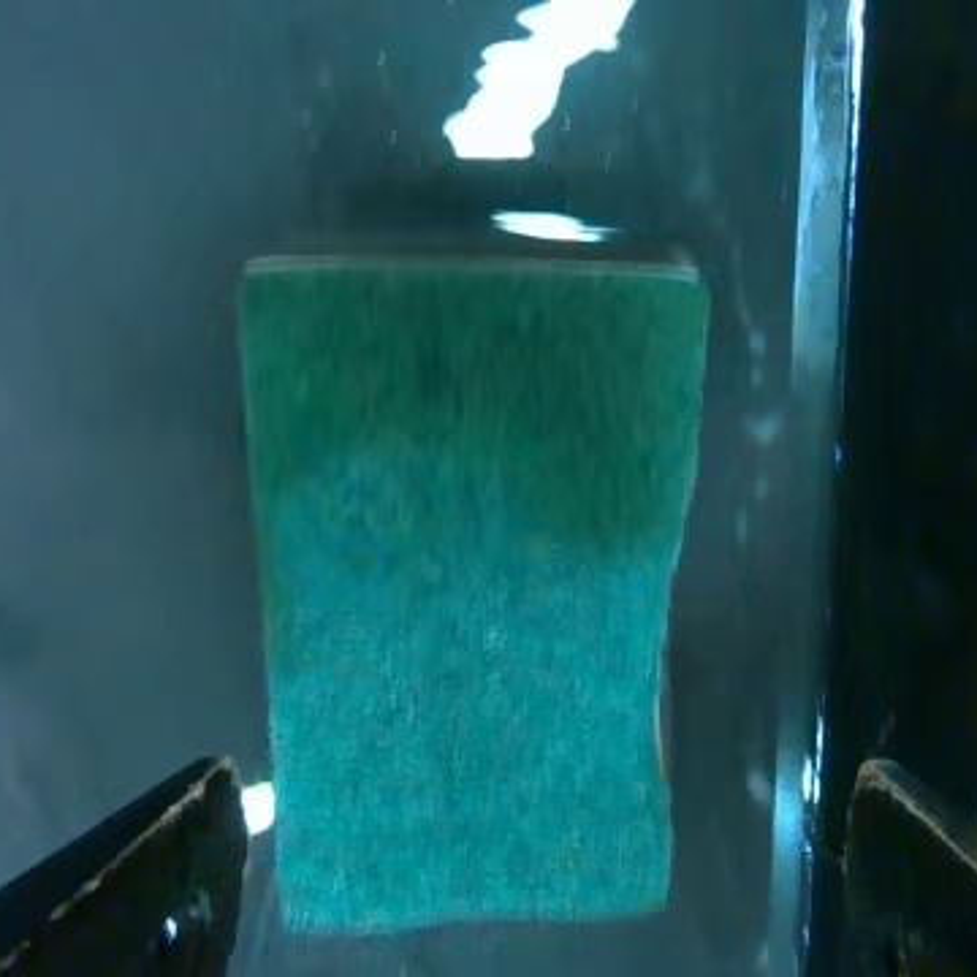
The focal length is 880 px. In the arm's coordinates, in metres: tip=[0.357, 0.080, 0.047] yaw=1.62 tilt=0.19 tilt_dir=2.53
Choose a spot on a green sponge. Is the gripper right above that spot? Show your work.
Green sponge: at (476, 389)
Where the gripper would land: (522, 699)
Error right in the picture ≈ -0.006 m
Error up in the picture ≈ 0.041 m
Picture right, in the arm's axes = (cos(yaw), sin(yaw)) = (cos(1.62), sin(1.62)) = (-0.049, 0.999)
Picture up, in the arm's axes = (-sin(yaw), cos(yaw)) = (-0.999, -0.049)
Move = error right × picture right + error up × picture up = -0.006 × (-0.049, 0.999) + 0.041 × (-0.999, -0.049) = (-0.041, -0.008) m
Target = tip + move = (0.357, 0.080) + (-0.041, -0.008) = (0.316, 0.072) m
Length of the move = √((-0.041)² + (-0.008)²) = 0.042 m
Lined up (within 0.02 m)? 0.042 ≥ 0.02, so no
